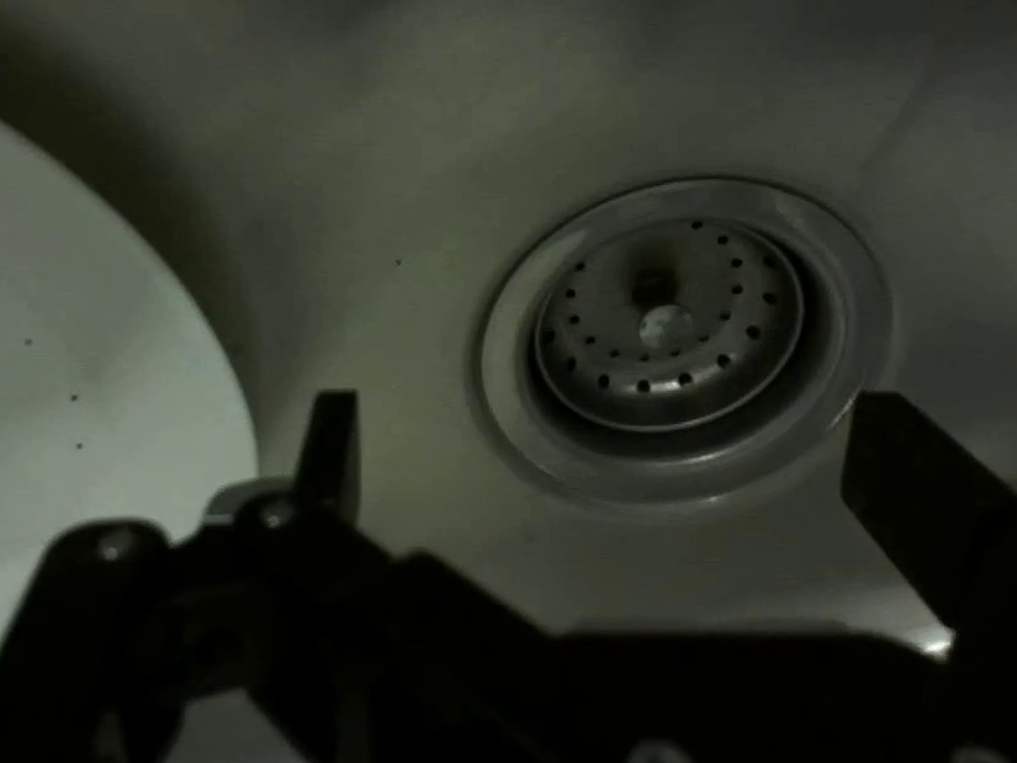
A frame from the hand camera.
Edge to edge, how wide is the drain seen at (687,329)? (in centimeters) 11.0 centimeters
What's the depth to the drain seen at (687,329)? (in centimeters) 25.9 centimeters
